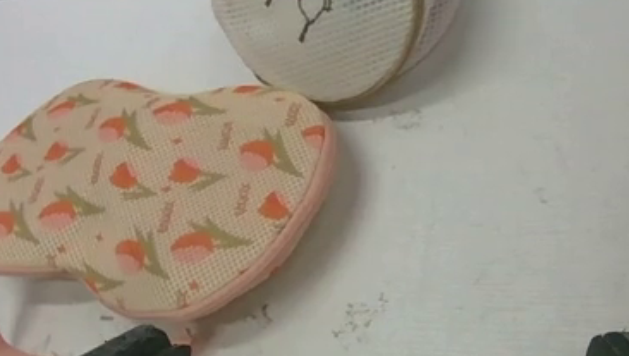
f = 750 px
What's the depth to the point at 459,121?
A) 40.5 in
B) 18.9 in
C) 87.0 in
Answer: B
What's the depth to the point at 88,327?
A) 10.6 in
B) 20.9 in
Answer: B
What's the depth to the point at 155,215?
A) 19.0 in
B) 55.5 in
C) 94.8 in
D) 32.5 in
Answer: A
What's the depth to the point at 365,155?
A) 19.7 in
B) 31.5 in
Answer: A
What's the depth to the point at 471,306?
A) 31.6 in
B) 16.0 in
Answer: B
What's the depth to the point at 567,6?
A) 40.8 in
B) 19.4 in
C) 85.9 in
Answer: B
